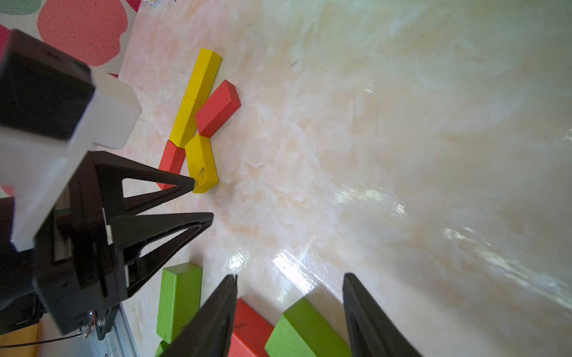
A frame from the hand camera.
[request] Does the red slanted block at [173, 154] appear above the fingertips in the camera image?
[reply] yes
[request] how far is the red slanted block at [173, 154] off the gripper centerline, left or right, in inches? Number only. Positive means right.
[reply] -6
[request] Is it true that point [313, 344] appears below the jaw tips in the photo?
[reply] yes
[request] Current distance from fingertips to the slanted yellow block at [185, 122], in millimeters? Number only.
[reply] 236
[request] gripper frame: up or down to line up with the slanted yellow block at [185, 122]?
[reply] up
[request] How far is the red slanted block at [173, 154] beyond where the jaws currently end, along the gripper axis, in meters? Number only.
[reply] 0.18
